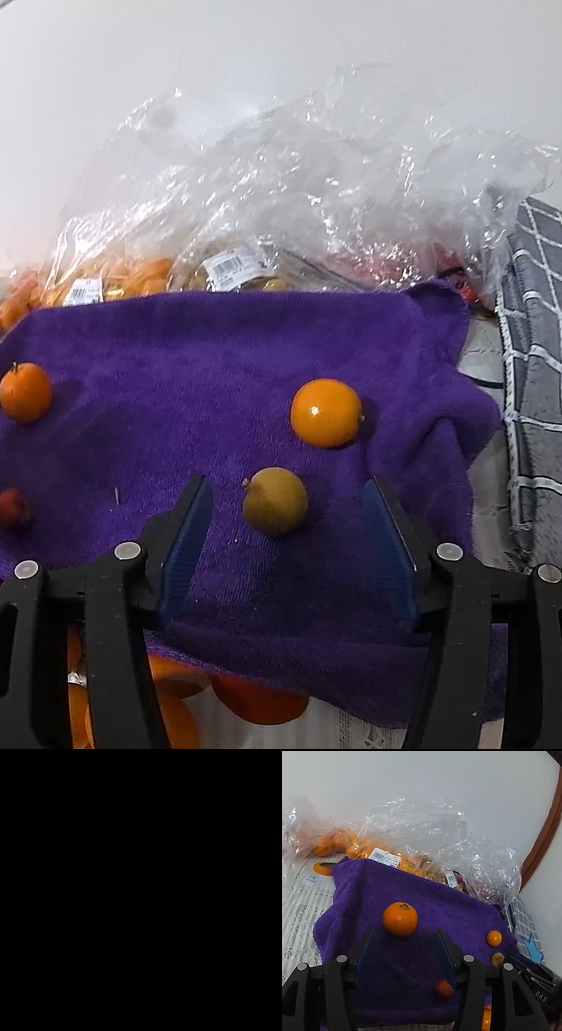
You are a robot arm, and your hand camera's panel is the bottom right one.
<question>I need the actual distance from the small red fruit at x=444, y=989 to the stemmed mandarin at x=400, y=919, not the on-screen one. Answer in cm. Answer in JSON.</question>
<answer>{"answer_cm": 9.5}</answer>
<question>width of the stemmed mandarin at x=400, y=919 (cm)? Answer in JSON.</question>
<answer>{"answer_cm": 4.2}</answer>
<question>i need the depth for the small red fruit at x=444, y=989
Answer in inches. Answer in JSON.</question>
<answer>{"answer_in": 4.9}</answer>
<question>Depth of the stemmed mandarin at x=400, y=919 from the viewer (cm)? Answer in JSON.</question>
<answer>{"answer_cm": 15.5}</answer>
